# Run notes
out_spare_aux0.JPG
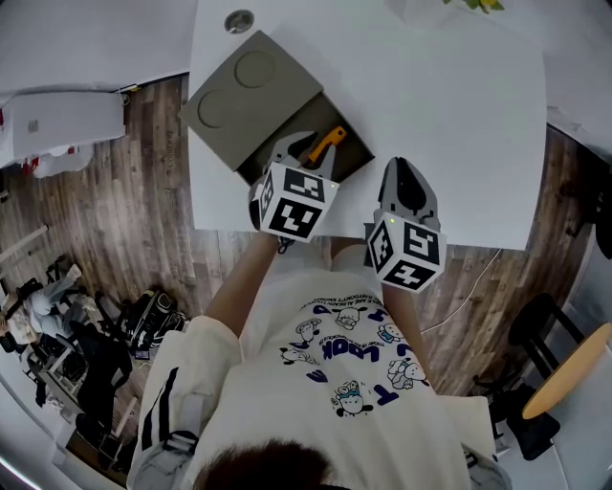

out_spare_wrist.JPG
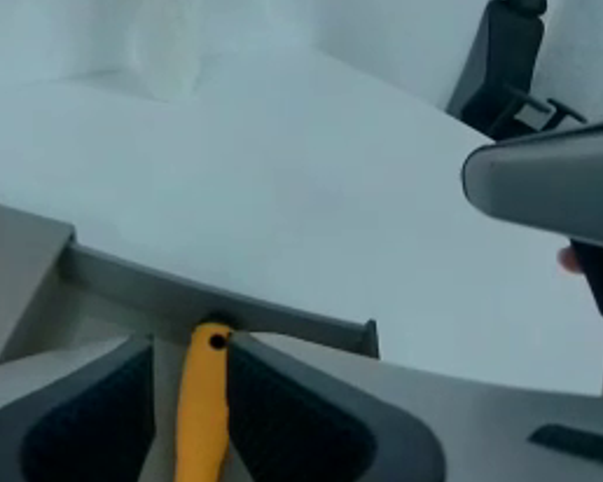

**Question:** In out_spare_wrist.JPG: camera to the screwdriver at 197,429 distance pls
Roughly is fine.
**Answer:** about 6 inches

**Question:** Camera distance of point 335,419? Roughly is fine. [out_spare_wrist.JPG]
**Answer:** about 3 inches

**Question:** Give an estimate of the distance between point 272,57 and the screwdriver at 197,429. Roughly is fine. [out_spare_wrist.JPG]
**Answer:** about 23 inches

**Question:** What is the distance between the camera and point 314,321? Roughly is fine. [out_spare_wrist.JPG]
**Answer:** about 7 inches

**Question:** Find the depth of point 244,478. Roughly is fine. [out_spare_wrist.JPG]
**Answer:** about 6 inches

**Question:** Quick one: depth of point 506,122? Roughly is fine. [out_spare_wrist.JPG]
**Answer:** about 66 inches

